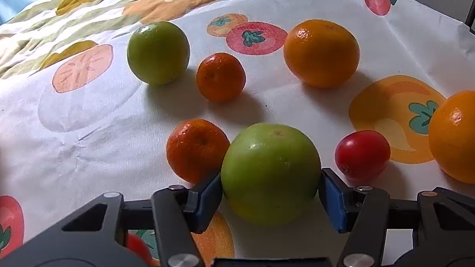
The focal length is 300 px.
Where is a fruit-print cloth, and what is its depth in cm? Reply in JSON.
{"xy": [89, 135], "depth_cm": 20.6}
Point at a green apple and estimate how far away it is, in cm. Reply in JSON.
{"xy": [270, 171], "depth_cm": 12.4}
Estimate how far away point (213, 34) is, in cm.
29.4
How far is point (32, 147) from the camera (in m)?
0.198
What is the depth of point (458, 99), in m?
0.155
